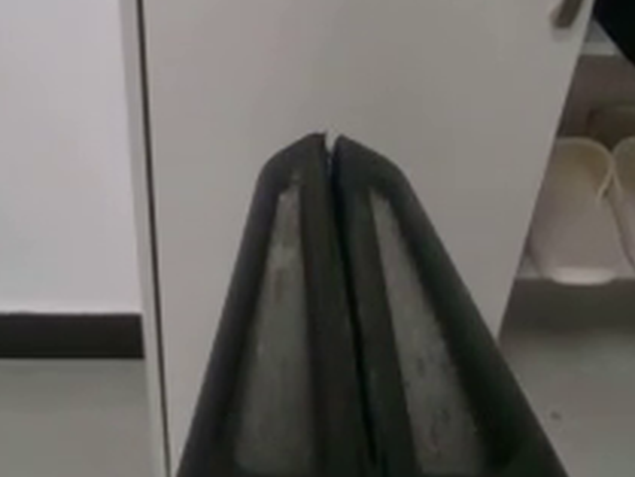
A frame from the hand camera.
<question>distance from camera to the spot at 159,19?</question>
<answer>about 47.5 centimetres</answer>
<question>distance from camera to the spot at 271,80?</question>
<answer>about 50.9 centimetres</answer>
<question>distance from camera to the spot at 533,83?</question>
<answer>about 53.3 centimetres</answer>
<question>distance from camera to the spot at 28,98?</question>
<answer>about 80.5 centimetres</answer>
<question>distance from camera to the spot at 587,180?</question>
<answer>about 77.4 centimetres</answer>
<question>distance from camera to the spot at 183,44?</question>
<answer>about 48.7 centimetres</answer>
